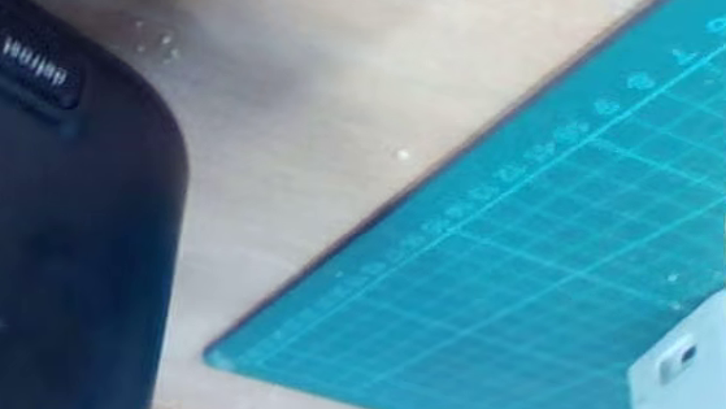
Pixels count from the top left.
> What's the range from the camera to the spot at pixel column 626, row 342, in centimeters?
~44.7 centimeters
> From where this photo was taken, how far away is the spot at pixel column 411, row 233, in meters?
~0.380 meters
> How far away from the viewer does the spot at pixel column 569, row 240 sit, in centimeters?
~37.8 centimeters
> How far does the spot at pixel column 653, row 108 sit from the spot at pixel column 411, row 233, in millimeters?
~105 millimeters
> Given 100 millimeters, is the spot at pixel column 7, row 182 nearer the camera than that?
Nope
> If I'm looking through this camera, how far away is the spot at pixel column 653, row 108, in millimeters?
~307 millimeters
